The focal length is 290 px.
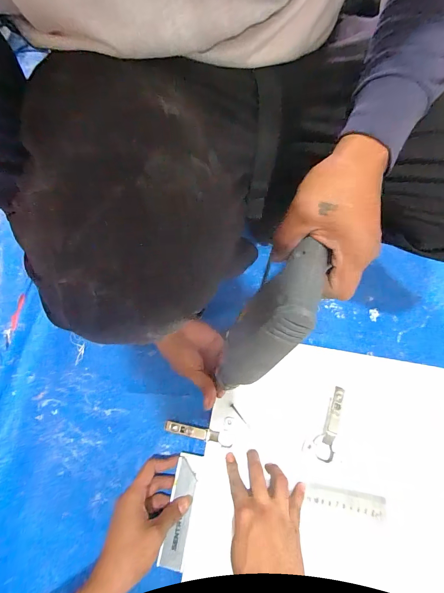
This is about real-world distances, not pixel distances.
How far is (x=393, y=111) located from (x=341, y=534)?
51.9 centimetres

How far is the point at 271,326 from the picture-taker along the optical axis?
0.24 metres

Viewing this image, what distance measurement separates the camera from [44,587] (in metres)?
0.40

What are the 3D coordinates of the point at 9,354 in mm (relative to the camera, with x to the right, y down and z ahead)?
(-379, 102, 519)

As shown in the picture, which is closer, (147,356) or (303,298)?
(303,298)

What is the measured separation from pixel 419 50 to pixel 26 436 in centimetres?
68.2

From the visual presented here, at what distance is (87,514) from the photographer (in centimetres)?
43.2

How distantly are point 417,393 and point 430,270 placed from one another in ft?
0.84

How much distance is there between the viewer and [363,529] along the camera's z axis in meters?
0.41

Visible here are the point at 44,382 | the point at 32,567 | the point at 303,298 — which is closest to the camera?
the point at 303,298

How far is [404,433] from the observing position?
1.468 ft

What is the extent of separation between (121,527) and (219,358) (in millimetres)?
234

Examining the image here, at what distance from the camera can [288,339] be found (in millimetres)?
246

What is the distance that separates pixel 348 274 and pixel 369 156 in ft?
0.32

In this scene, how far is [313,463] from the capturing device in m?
0.43

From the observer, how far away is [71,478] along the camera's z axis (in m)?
0.45

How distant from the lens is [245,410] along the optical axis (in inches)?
18.52

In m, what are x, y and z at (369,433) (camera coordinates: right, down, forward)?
(0.226, 0.209, 0.447)

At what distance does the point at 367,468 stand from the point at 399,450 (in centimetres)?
5.6

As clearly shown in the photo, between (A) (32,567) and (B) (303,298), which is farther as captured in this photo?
(A) (32,567)

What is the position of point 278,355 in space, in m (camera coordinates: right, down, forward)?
(0.052, 0.054, 0.266)

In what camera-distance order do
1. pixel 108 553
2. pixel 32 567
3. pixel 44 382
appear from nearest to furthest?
pixel 108 553
pixel 32 567
pixel 44 382

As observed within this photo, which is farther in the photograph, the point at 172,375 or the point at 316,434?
the point at 172,375
